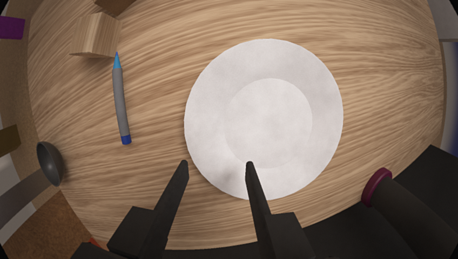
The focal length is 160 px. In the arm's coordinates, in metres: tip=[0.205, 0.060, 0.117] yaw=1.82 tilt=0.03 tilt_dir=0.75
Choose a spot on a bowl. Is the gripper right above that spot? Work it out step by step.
Bowl: pixel (56, 160)
Where the gripper would land: (217, 157)
Error right in the picture ≈ -0.284 m
Error up in the picture ≈ -0.021 m
Picture right, in the arm's axes = (cos(yaw), sin(yaw)) = (cos(1.82), sin(1.82)) = (-0.247, 0.969)
Picture up, in the arm's axes = (-sin(yaw), cos(yaw)) = (-0.969, -0.247)
Move = error right × picture right + error up × picture up = -0.284 × (-0.247, 0.969) + (-0.021) × (-0.969, -0.247) = (0.090, -0.270) m
Goal = tip + move = (0.205, 0.060) + (0.090, -0.270) = (0.295, -0.210) m
Length of the move = √(0.090² + (-0.270)²) = 0.285 m
Lined up (within 0.02 m)? 0.285 ≥ 0.02, so no
